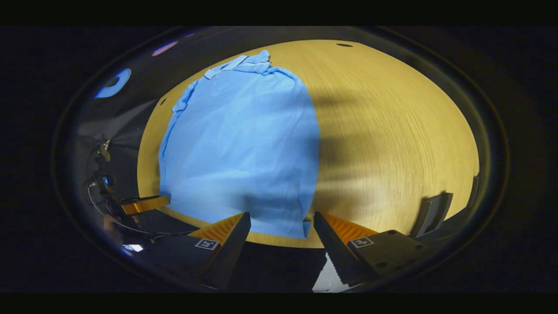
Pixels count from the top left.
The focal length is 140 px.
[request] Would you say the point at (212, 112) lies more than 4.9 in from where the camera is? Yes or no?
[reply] yes
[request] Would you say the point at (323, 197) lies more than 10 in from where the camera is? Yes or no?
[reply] no
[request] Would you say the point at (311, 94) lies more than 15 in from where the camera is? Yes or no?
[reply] no
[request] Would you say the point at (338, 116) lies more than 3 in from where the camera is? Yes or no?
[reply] yes
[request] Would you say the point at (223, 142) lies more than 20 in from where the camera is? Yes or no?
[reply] no
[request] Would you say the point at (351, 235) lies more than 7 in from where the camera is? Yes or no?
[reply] no
